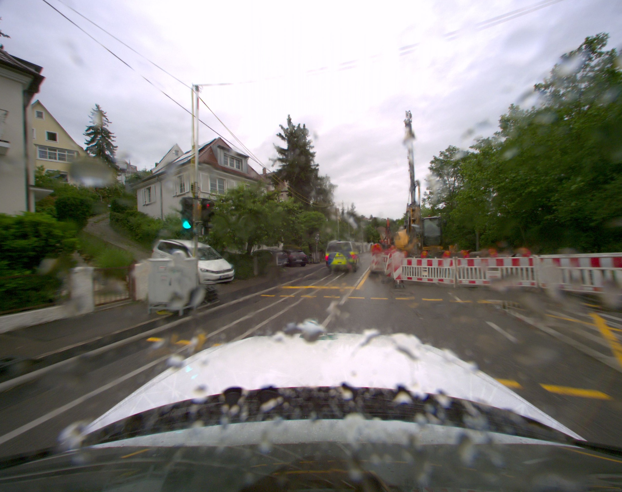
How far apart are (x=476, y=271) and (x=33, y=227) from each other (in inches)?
669

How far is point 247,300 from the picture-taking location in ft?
24.0

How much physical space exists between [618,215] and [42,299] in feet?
57.2

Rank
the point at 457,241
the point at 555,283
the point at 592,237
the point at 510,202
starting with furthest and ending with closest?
1. the point at 457,241
2. the point at 510,202
3. the point at 592,237
4. the point at 555,283

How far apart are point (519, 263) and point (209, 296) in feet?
31.5

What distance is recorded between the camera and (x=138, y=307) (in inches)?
262

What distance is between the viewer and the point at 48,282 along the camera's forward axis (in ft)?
17.2

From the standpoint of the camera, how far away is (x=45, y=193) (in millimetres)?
11860

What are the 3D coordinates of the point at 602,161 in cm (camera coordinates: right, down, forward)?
(1153, -329, 935)

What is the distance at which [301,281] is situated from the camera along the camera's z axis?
11160 millimetres

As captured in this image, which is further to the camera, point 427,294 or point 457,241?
point 457,241

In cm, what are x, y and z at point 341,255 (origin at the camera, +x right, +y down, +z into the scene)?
(158, 62, 1386)

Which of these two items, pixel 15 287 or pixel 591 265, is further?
pixel 591 265

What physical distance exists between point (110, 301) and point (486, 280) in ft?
38.9

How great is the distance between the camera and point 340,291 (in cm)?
809

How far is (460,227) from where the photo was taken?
25992mm

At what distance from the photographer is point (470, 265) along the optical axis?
8214 mm

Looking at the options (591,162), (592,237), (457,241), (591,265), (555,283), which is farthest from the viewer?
(457,241)

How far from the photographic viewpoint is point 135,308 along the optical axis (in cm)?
656

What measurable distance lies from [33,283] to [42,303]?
0.49 m

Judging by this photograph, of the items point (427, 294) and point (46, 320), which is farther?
point (427, 294)

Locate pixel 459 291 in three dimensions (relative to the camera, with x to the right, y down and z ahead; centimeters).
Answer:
(484, 155, 778)

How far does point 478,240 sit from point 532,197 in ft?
41.7
